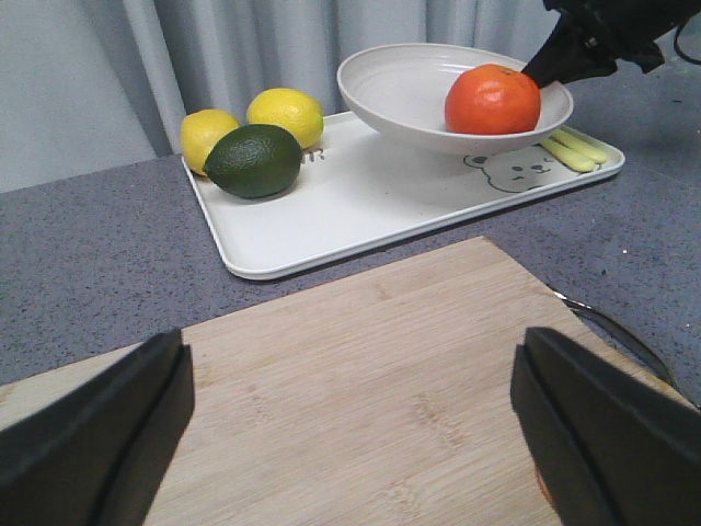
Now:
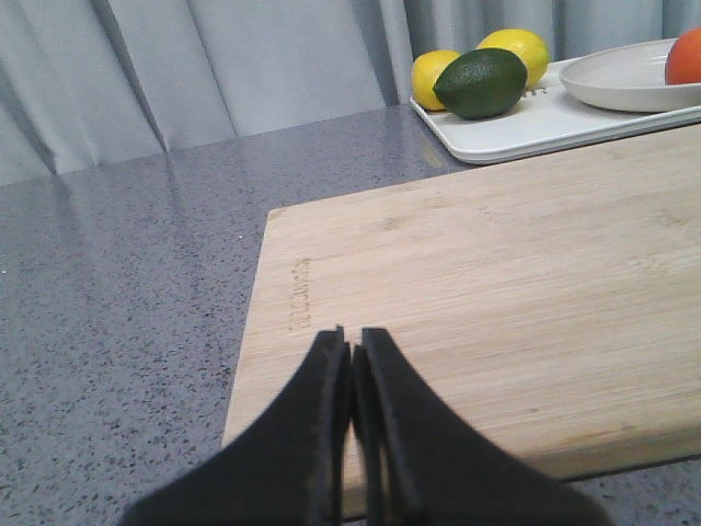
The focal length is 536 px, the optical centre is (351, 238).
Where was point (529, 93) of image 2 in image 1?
[308, 157]
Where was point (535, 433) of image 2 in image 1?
out of view
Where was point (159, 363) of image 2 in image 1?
out of view
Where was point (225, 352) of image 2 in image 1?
out of view
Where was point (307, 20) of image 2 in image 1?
[42, 64]
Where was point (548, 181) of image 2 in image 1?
[318, 337]
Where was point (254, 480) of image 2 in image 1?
on the gripper
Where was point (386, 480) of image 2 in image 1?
out of view
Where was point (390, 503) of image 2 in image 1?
on the gripper
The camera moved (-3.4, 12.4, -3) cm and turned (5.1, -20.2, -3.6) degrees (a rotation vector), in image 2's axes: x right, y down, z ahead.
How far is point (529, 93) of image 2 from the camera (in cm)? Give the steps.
Same point in image 1: (308, 157)
Lens distortion: small
With the camera's turn undone = (308, 157) rotated by (-5.1, 20.2, 3.6) degrees = (504, 207)
Disparity in y = 207 − 93 = 114 px
Pixels from centre = 207 − 238 = -31 px
Depth = (focal length × move down − pixels from centre × move ahead) ÷ disparity = (536 × 12.4 − (-31) × (-3)) ÷ 114 = (6646.4 − 93) ÷ 114 = 6553.4 ÷ 114 = 57.5 cm
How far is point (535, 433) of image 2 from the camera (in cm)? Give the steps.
Same point in image 1: out of view, so can't triangulate
Depth by eye ≈ 16.5 cm
